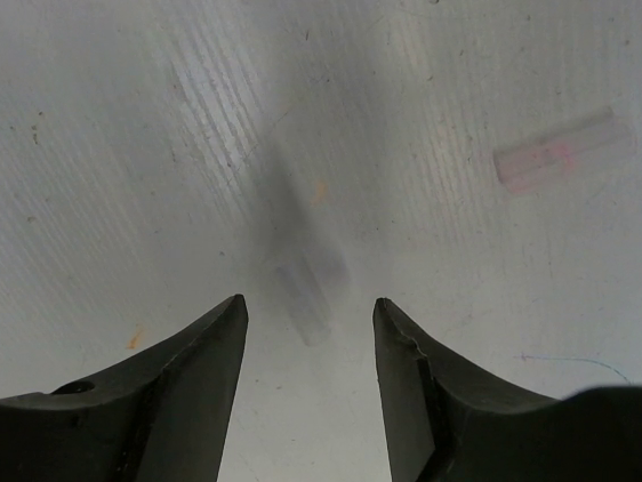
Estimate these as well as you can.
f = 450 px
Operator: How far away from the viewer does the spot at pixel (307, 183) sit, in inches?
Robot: approx. 6.1 in
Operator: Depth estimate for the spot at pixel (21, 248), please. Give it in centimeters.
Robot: approx. 17.3 cm
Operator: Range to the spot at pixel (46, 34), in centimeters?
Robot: approx. 13.9 cm
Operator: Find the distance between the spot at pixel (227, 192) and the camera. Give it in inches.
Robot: approx. 6.3 in
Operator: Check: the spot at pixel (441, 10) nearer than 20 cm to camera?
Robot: yes
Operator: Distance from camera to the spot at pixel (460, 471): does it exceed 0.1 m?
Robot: no
